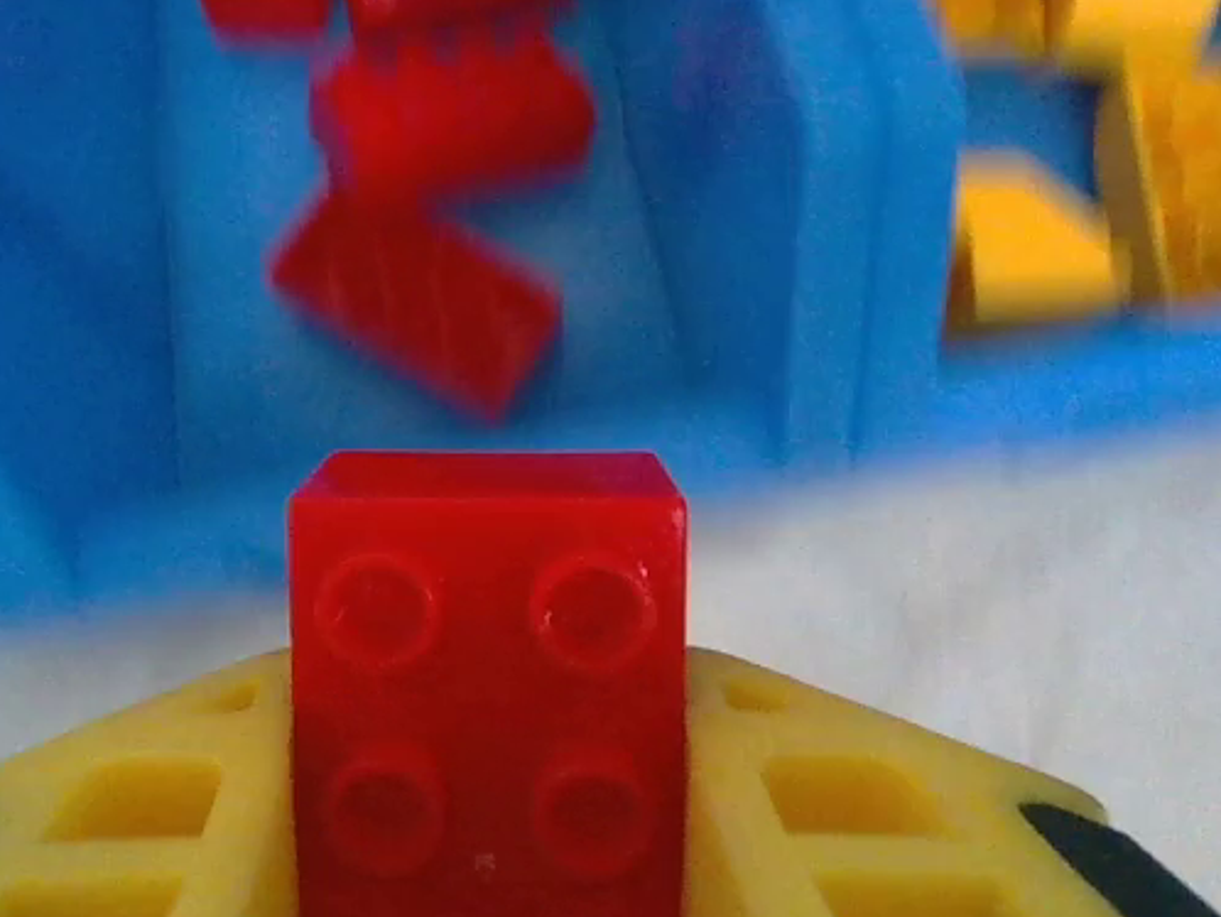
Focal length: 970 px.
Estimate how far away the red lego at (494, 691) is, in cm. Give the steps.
Physical size ~ 3.0 cm
Opposite edges: (292, 691), (685, 691)
Apparent size = 685 - 292 = 393 px
Distance from the camera = focal length * physical size / apparent size = 970 * 3.0 / 393 = 7.4 cm
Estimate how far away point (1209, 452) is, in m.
0.219
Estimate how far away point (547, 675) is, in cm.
7.2
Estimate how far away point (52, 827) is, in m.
0.061
